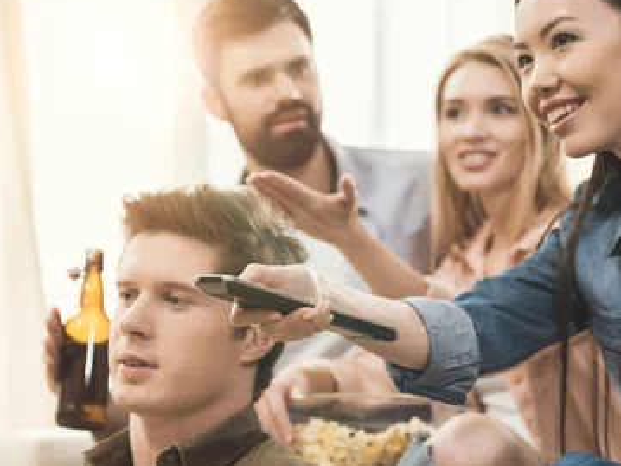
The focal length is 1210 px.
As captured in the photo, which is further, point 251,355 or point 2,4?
point 2,4

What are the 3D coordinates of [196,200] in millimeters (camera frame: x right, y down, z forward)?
(-151, -43, 1606)

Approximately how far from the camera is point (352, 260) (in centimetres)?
212

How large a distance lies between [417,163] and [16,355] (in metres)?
0.92

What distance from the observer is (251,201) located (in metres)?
1.65

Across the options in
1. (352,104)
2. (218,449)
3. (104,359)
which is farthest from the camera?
(352,104)

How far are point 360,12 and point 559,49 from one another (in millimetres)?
910

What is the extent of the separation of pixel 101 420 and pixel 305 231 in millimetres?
462

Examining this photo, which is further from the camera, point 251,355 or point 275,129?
point 275,129

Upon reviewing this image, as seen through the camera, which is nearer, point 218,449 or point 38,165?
point 218,449

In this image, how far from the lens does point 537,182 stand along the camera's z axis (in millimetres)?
2156

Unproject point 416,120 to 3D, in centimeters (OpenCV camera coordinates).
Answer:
(21, -22, 236)

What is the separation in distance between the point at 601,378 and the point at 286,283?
2.50ft

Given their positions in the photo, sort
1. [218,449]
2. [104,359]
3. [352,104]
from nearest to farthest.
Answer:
[218,449] → [104,359] → [352,104]

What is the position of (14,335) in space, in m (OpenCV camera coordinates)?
(-0.61, 0.21, 2.49)

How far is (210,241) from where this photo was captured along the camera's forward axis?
1568 mm

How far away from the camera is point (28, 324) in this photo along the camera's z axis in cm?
250

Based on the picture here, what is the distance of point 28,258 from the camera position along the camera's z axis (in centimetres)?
248

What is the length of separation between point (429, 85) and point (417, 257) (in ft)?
1.19

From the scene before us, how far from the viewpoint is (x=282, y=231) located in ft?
5.48

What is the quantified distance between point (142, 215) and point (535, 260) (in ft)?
1.76

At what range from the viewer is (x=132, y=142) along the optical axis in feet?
8.10

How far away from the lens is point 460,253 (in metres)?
2.22
